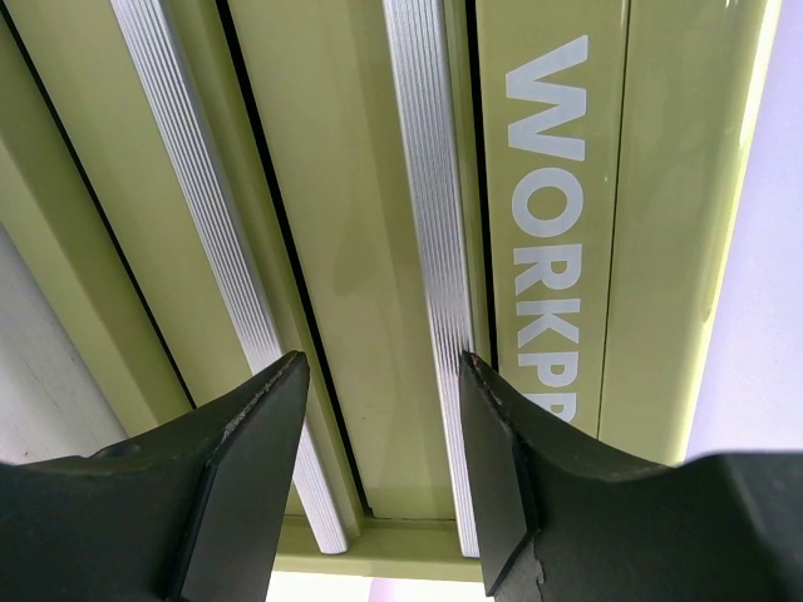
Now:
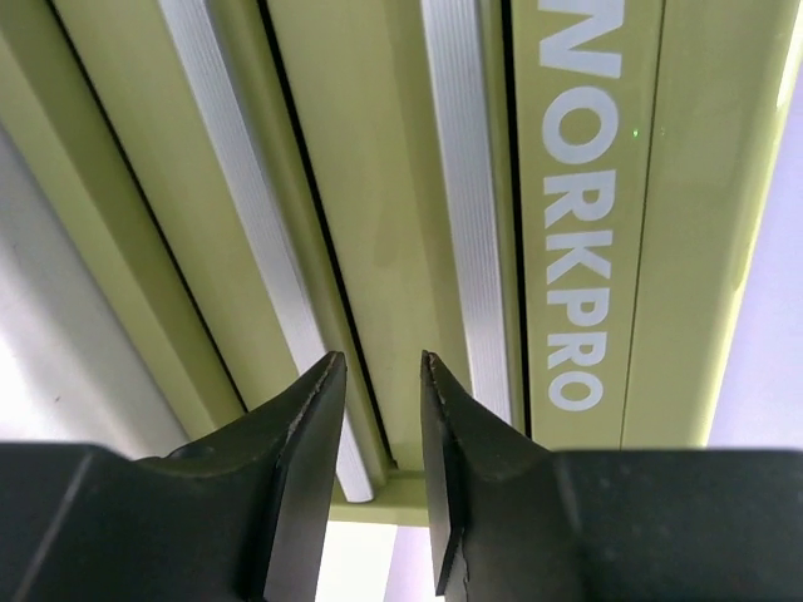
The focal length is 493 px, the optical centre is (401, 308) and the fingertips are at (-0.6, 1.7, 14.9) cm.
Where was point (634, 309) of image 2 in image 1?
[602, 369]
